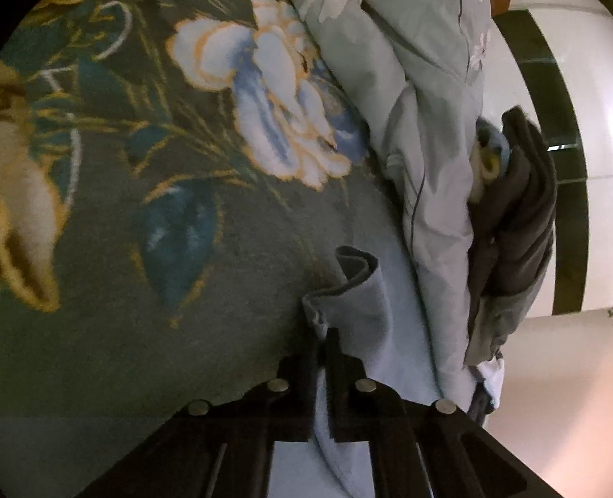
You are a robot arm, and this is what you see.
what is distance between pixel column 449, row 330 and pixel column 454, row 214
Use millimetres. approximately 139 millimetres
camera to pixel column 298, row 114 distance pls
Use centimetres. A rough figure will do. approximately 16 centimetres
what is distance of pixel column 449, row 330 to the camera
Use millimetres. approximately 261 millimetres
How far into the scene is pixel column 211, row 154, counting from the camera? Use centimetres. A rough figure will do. approximately 11 centimetres
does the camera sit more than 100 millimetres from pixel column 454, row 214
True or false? true
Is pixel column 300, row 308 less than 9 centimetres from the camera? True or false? false
